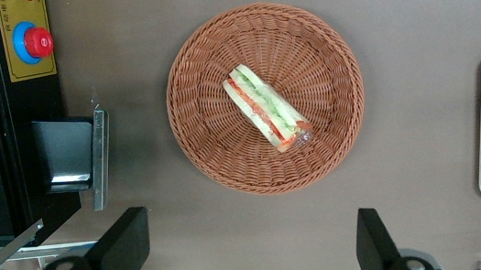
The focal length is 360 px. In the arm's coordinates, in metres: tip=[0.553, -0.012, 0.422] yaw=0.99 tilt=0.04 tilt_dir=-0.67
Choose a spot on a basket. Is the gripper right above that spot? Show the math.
Basket: pixel (202, 62)
Where the gripper would land: (273, 81)
Gap right in the image ~ -0.110 m
Gap up in the image ~ 0.031 m
Image right, in the arm's axes = (cos(yaw), sin(yaw)) = (cos(0.99), sin(0.99)) = (0.549, 0.836)
Image up, in the arm's axes = (-sin(yaw), cos(yaw)) = (-0.836, 0.549)
Move = gap right * image right + gap up * image up = -0.110 * (0.549, 0.836) + 0.031 * (-0.836, 0.549) = (-0.086, -0.075) m
New position = tip + move = (0.553, -0.012) + (-0.086, -0.075) = (0.467, -0.087) m
Length of the move = sqrt((-0.086)**2 + (-0.075)**2) = 0.114 m
Lined up (within 0.02 m)? 0.114 >= 0.02, so no
